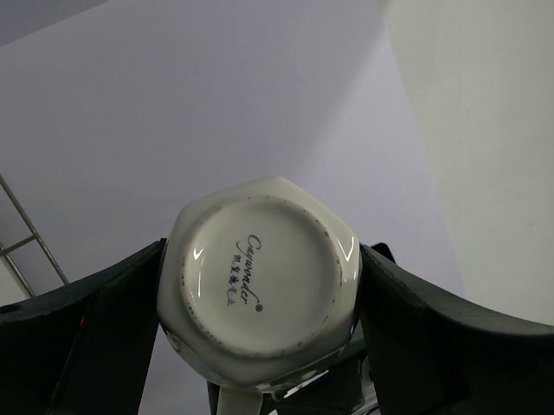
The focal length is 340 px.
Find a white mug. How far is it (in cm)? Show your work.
Position in the image: (260, 276)
Opposite edges: (203, 198), (318, 372)
Span in pixels = √((318 − 203)² + (372 − 198)²) = 209 px
True span ≈ 7.0 cm
Depth = focal length × true span / span in pixels = 340 × 7.0 / 209 = 11.4 cm
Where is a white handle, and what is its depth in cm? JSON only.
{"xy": [235, 401], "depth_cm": 11.5}
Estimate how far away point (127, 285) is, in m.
0.104
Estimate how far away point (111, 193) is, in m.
0.670
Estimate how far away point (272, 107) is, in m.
0.698
